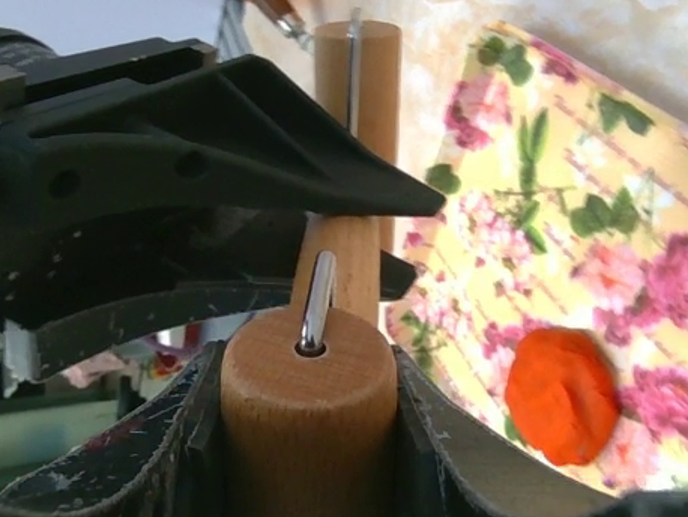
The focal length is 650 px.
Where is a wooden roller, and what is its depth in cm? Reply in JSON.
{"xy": [307, 397], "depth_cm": 10.1}
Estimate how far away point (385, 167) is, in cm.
20.3
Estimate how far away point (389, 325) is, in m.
0.448
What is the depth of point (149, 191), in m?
0.161
